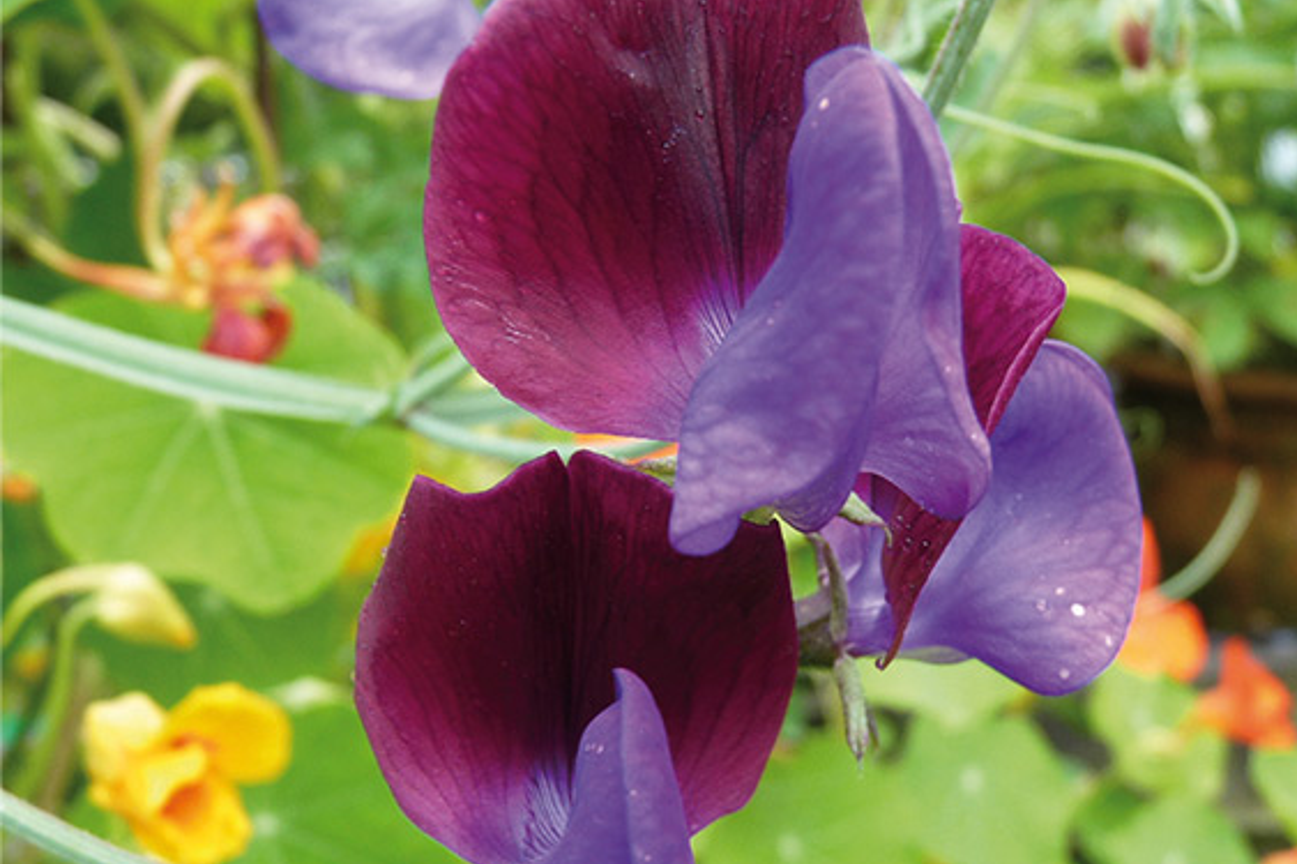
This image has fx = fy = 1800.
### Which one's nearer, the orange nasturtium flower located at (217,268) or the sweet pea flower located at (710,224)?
The sweet pea flower

